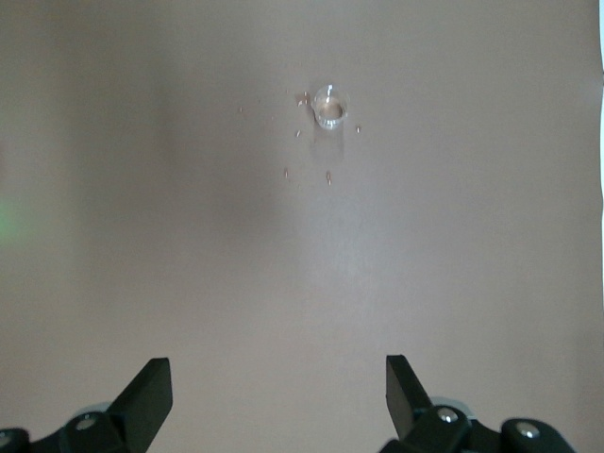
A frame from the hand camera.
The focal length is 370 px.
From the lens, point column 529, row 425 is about 9.5 cm away.
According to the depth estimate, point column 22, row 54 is 55.6 cm from the camera.
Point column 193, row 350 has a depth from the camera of 58.8 cm.
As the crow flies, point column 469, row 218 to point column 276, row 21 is 42.5 cm.
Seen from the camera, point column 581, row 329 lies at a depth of 58.4 cm.
